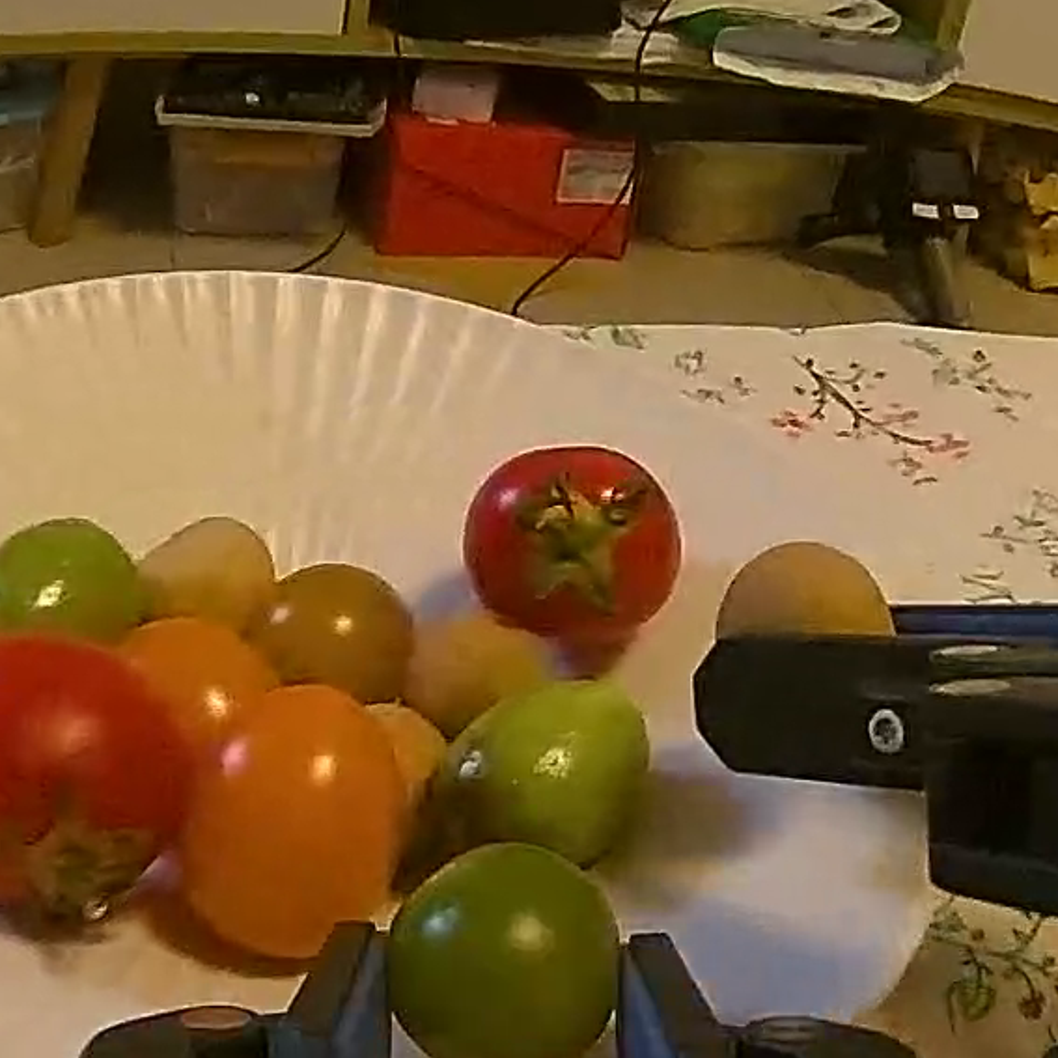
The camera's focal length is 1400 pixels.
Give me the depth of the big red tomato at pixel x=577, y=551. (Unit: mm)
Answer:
The depth is 225 mm.
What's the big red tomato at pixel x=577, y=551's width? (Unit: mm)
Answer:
Probably around 36 mm.
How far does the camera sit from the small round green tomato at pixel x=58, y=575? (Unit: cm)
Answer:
Somewhere near 21.6 cm.
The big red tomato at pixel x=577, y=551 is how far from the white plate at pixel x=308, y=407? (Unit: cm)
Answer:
Estimated: 8.3 cm.
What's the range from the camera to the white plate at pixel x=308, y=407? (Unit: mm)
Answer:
About 281 mm.
